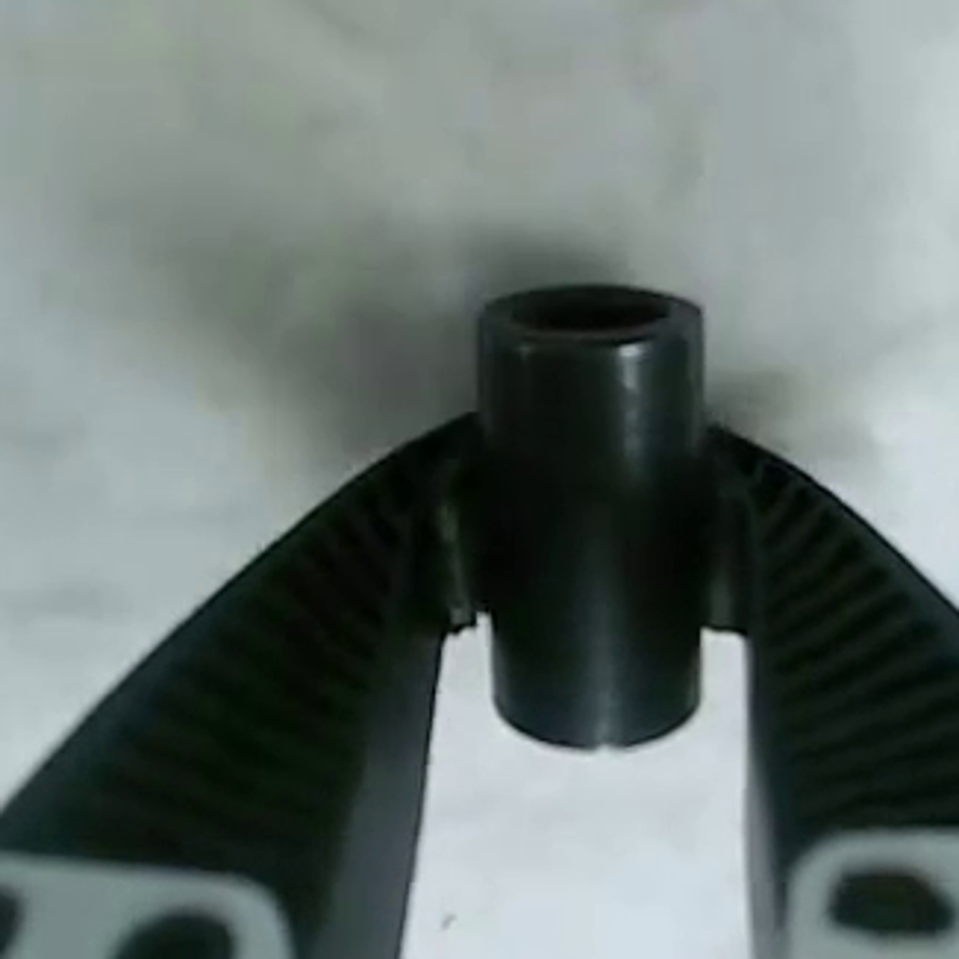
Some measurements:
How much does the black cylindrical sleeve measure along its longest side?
39 mm
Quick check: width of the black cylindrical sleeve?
19 mm
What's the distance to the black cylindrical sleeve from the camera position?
103 mm
